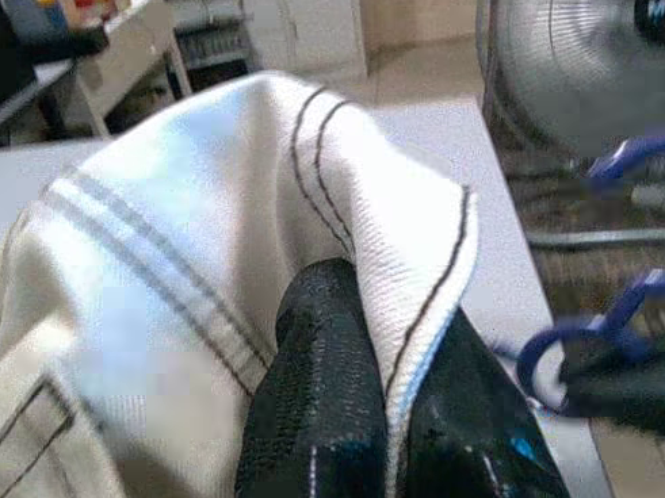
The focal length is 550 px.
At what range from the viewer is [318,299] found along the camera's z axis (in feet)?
0.230

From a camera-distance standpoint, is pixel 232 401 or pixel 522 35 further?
pixel 522 35

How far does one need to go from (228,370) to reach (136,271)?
0.024m

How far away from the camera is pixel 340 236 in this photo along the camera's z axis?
8.6 cm

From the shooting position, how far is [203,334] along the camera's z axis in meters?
0.098

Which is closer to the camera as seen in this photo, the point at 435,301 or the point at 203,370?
the point at 435,301

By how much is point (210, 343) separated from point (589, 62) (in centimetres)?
81.0

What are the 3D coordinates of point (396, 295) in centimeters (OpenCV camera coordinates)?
(0.7, 0.5, 6.4)

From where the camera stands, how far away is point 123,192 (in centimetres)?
9.8

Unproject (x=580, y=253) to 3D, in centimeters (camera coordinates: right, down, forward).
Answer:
(38.4, 0.8, 85.8)

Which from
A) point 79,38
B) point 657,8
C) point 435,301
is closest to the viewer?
point 435,301

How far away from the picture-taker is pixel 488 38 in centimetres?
80.1

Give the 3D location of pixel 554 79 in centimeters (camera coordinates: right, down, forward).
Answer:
(31.6, -24.2, 78.4)

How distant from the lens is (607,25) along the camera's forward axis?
72.8 centimetres

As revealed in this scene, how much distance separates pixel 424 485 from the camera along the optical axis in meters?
0.056

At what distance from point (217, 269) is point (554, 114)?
32.23 inches

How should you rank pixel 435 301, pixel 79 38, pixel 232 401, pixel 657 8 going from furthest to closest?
pixel 79 38 → pixel 657 8 → pixel 232 401 → pixel 435 301

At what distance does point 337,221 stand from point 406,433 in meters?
0.037

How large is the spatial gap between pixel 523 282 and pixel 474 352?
1.187 feet

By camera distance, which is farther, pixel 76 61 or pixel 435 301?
pixel 76 61

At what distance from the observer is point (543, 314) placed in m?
0.373

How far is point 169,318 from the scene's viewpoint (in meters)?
0.097

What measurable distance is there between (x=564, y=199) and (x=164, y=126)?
958 millimetres
